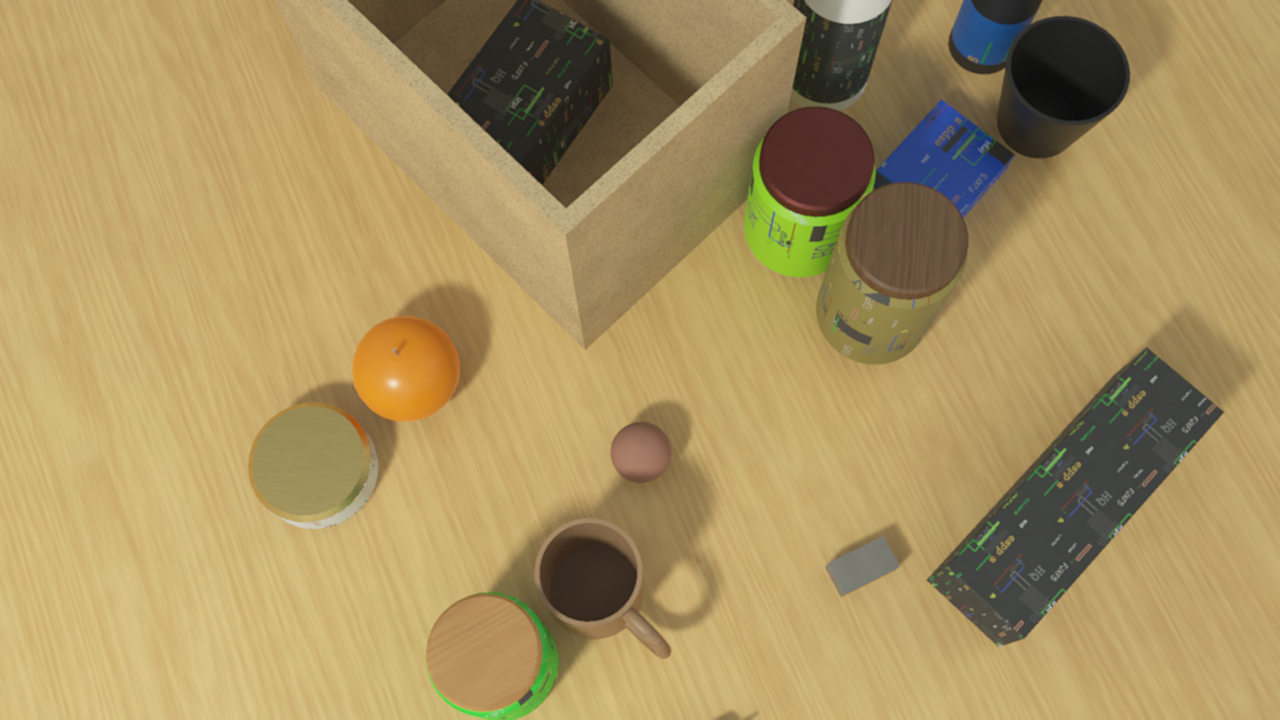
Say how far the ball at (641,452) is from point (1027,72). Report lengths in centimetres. 41.8 centimeters.
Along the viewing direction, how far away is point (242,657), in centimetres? 89.3 centimeters.
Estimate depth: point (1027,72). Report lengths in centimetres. 98.8 centimeters.
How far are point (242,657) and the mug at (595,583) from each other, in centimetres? 24.7 centimeters.
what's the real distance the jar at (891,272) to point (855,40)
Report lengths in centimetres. 19.5 centimeters.
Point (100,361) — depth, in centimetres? 95.6 centimeters.
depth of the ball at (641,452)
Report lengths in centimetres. 88.8 centimeters.
